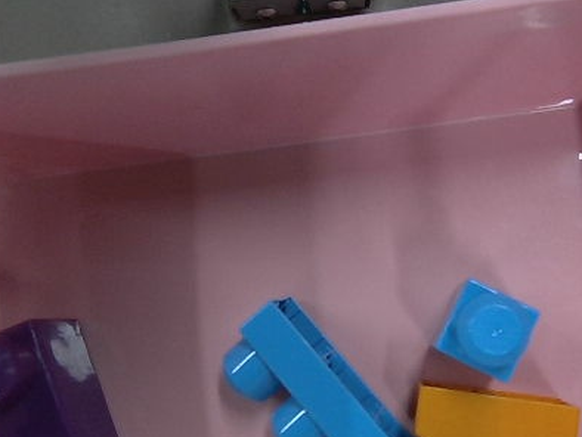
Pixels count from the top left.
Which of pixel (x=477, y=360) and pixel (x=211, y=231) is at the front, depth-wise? Pixel (x=477, y=360).
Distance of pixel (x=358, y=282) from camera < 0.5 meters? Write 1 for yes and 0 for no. 1
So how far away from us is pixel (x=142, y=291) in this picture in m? About 0.322 meters.
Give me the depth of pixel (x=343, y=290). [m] About 0.308 meters.
